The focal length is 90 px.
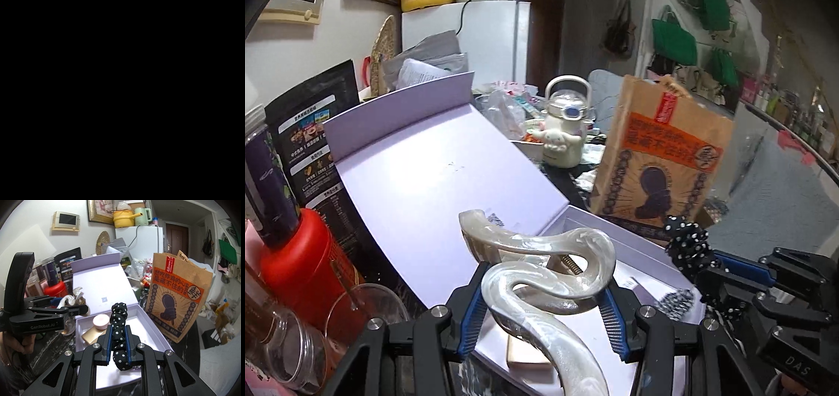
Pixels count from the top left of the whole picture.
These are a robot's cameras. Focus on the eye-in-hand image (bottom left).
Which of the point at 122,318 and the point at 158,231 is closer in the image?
the point at 122,318

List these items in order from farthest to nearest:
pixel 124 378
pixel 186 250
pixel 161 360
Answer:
pixel 186 250 → pixel 124 378 → pixel 161 360

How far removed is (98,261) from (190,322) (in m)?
0.405

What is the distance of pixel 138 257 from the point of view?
884 mm

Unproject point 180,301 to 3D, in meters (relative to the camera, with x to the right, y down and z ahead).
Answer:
(0.149, -0.004, 0.190)

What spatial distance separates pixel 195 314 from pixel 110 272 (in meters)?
0.344

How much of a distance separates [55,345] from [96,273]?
332 mm

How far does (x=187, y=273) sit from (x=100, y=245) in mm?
618

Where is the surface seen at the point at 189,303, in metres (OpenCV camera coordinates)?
(0.164, 0.001, 0.170)

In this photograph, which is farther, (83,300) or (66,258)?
(66,258)

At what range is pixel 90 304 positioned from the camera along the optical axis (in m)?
0.307

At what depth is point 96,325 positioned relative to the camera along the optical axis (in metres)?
0.255

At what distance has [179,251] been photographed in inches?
6.90

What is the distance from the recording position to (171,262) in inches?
6.65

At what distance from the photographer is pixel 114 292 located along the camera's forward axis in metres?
0.335

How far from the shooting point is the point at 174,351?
0.215 meters

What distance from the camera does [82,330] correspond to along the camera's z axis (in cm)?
30.8
